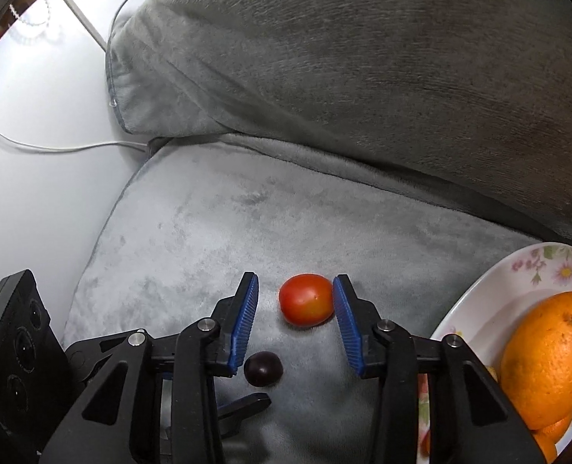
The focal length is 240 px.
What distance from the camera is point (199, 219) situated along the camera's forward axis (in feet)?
0.703

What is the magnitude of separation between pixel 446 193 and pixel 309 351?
0.445ft

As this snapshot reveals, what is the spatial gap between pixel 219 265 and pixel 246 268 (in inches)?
1.05

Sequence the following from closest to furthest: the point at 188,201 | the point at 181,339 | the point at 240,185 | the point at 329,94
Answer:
the point at 181,339
the point at 329,94
the point at 240,185
the point at 188,201

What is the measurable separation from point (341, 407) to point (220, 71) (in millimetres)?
233

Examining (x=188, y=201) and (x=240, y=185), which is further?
(x=188, y=201)

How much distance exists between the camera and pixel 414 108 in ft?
0.275

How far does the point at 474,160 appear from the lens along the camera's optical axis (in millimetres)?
85

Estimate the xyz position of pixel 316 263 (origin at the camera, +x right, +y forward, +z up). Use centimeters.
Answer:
(2.0, 15.4, -2.1)

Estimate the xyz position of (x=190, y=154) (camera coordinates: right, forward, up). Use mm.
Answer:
(-122, 272, 97)

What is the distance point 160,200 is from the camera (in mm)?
257

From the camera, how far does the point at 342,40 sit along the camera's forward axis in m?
0.072

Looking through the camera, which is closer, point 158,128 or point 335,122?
point 335,122

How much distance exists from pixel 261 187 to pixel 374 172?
0.309 feet

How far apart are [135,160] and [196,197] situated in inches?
7.85

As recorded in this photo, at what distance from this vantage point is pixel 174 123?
24.8cm

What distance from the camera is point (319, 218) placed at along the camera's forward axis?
0.167 metres

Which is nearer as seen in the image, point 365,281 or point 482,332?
point 482,332

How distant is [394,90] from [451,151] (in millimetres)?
42

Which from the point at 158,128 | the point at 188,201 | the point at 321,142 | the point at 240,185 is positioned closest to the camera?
the point at 321,142

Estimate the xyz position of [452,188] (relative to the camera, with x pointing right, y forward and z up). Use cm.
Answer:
(10.9, 12.6, 2.7)

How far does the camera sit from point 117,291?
8.85 inches

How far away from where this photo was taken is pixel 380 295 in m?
0.129
